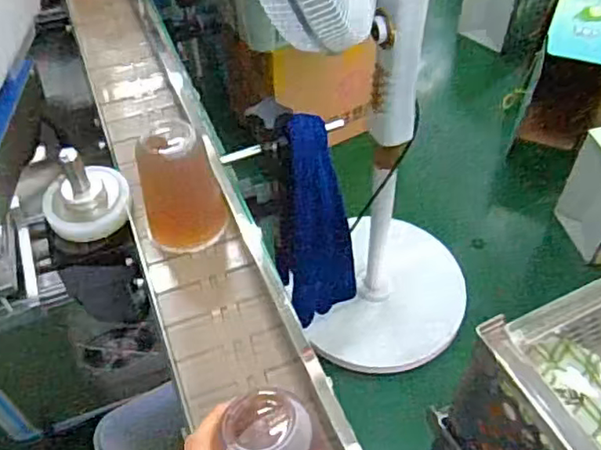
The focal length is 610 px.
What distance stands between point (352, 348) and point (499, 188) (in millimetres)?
678

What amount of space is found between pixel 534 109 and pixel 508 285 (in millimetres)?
523

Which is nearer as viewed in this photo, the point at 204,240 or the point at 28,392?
the point at 204,240

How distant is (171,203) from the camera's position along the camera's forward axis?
2.056 ft

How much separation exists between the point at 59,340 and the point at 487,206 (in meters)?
1.24

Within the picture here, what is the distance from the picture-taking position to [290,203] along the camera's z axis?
2.419 feet

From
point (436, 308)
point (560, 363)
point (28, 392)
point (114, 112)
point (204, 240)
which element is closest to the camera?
point (560, 363)

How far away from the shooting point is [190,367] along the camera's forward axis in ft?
1.77

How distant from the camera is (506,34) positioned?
216.7 cm

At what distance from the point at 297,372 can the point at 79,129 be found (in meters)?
0.70

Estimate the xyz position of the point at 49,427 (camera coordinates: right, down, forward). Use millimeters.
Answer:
(-485, 392, 1171)

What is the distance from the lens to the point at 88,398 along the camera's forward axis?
1.18 metres

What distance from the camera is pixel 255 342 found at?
55.9 cm

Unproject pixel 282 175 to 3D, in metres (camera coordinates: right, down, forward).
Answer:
(-0.021, -0.058, 0.723)

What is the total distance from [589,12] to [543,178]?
61.4cm

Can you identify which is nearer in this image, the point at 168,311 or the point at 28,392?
the point at 168,311

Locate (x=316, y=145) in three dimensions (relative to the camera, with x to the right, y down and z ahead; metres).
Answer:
(0.019, -0.092, 0.710)

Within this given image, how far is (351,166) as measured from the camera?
159.2 centimetres

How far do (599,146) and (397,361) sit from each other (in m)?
0.70

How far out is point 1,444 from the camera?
1290 mm

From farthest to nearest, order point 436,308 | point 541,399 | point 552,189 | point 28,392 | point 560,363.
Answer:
1. point 552,189
2. point 436,308
3. point 28,392
4. point 560,363
5. point 541,399

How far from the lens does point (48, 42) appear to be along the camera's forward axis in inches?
40.33

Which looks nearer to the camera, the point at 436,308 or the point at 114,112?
the point at 114,112
